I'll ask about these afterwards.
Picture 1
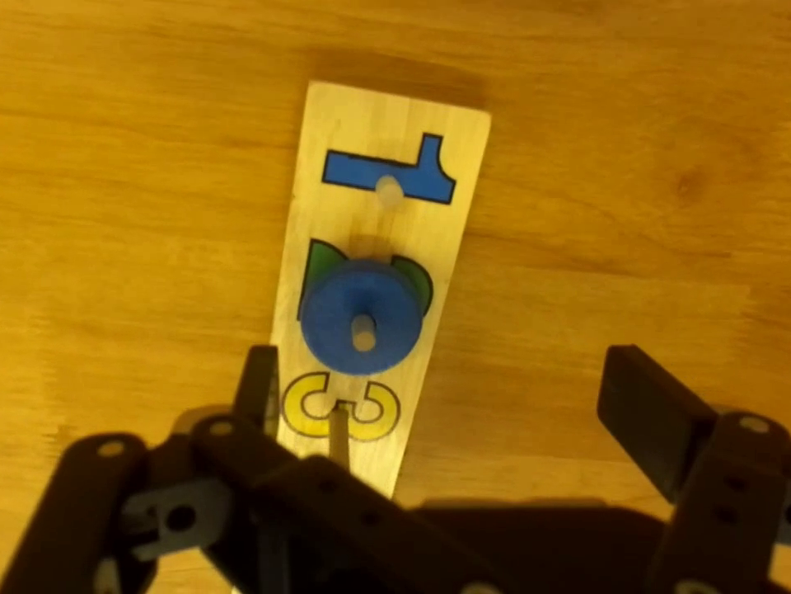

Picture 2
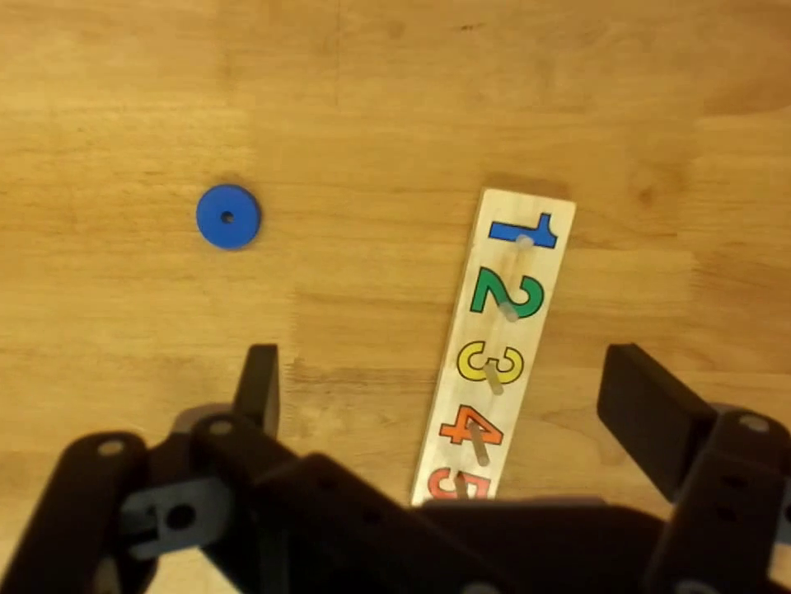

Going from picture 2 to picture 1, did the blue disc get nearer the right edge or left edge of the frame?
Right edge
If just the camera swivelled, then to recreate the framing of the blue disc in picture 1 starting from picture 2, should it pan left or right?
Left
